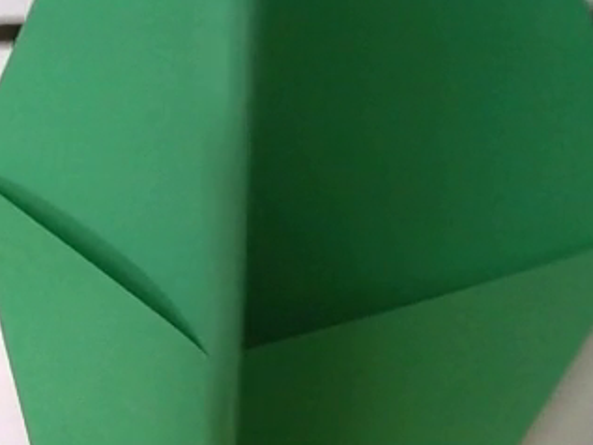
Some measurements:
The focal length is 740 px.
**Question:** Give me the range from the camera to the creased bright green paper sheet at (391,146). (Unit: inches) Just the number.
**Answer:** 3.7

**Question:** Determine whether the spot at (330,432) is positioned at a distance of less than 6 inches from the camera. (Y/N)
**Answer:** Y

**Question:** how far away is the spot at (449,53) from the camera in this shot
(Unit: inches) Just the number.
**Answer:** 3.6

**Question:** From the spot at (101,268), how far is the creased bright green paper sheet at (391,146) (inches)? Just the number.
**Answer:** 1.8

**Question:** Range to the spot at (388,371) (inches)? Just the number.
**Answer:** 3.7

**Question:** How far off is the spot at (101,268) from whoever took this picture (inches)? Just the number.
**Answer:** 4.2

